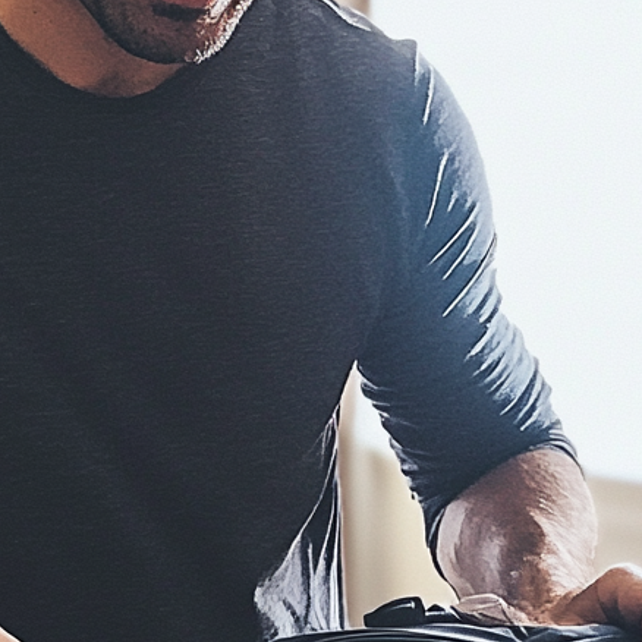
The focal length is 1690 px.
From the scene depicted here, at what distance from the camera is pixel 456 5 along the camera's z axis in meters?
2.69

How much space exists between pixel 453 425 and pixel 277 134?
21 cm

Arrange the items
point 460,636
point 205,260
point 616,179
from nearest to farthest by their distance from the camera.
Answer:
point 460,636
point 205,260
point 616,179

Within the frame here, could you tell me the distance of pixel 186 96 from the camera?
0.93 meters

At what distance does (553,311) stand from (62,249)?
1.80 m

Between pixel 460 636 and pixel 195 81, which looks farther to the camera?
pixel 195 81

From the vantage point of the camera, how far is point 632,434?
2535 mm

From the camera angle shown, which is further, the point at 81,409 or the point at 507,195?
the point at 507,195

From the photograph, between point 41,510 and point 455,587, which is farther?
point 455,587

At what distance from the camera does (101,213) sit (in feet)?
2.91

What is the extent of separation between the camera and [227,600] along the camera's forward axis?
0.92m

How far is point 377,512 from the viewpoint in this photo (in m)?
2.78

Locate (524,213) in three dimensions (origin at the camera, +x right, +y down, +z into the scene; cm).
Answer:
(31, -17, 261)

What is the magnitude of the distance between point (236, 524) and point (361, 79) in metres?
0.27

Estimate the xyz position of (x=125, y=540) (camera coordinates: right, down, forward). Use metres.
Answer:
(-0.10, 0.11, 0.87)

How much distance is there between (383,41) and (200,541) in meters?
0.32

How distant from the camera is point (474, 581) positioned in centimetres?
101

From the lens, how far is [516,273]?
105 inches

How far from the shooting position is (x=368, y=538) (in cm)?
279

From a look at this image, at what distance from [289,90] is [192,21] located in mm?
145

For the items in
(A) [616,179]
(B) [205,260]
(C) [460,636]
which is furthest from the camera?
(A) [616,179]

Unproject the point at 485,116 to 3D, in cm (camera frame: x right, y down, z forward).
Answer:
(26, -32, 266)

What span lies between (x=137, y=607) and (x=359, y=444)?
6.23ft
